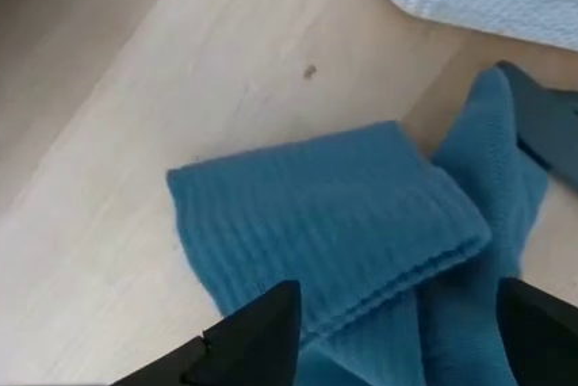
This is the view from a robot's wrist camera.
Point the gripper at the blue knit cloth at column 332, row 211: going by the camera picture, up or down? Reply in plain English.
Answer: Up, as the camera sees it.
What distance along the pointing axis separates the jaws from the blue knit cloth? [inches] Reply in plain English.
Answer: 1.1 inches more.
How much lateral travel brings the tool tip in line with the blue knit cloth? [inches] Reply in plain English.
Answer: I'd say 0.7 inches left.
